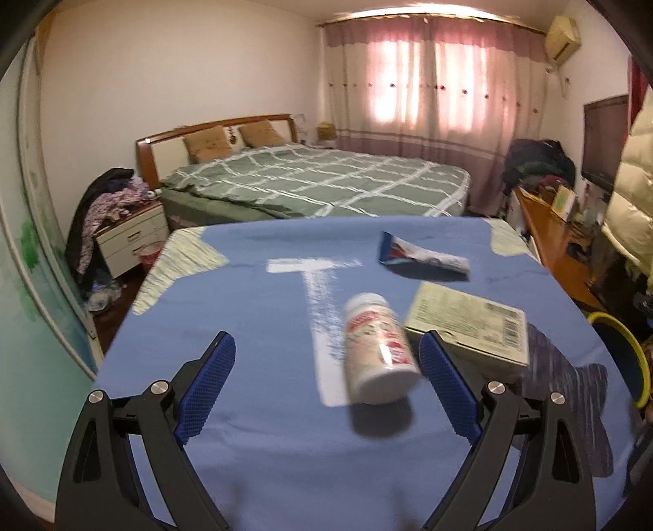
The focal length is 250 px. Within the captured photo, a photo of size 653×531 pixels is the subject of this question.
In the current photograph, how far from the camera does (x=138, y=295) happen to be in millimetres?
274

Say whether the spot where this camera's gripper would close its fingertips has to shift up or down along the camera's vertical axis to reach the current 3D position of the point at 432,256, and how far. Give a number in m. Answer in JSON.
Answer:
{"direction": "up", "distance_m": 0.050}

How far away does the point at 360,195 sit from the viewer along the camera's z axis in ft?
3.75

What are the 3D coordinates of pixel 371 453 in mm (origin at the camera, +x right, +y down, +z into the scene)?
(32, 124, 134)

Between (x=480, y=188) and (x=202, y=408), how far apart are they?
308.5 cm

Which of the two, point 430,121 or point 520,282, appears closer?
point 520,282

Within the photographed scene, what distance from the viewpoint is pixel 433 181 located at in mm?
1434

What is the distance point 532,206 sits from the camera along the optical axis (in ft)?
3.92

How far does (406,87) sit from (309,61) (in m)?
1.40

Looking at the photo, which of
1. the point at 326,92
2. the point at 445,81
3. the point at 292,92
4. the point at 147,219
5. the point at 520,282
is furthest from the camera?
the point at 326,92

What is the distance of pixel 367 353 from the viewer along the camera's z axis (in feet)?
0.52

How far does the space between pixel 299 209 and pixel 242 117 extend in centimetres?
203.5

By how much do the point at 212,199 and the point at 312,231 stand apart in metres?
1.20

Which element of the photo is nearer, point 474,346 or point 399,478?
point 399,478

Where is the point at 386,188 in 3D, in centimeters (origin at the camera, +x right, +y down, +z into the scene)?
(32.9, -42.3, 125.2)

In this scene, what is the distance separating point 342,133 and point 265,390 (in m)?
3.55

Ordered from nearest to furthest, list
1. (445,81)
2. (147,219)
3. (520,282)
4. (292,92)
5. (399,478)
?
(399,478) → (520,282) → (147,219) → (445,81) → (292,92)

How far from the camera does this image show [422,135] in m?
2.54

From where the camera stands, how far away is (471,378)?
0.232ft

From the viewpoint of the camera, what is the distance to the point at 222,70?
1819mm

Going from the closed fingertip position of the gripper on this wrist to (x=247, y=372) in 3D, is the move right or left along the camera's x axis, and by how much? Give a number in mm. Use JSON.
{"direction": "left", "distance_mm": 64}

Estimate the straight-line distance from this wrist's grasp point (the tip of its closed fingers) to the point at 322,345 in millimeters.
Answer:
93

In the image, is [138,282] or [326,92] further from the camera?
[326,92]

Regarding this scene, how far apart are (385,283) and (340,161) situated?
6.303ft

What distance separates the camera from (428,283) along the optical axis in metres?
0.24

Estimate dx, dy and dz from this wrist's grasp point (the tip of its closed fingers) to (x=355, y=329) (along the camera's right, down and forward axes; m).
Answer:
(0.024, 0.010, 0.050)

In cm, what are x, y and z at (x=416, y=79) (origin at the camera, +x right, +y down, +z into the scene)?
(110.9, -225.6, 221.0)
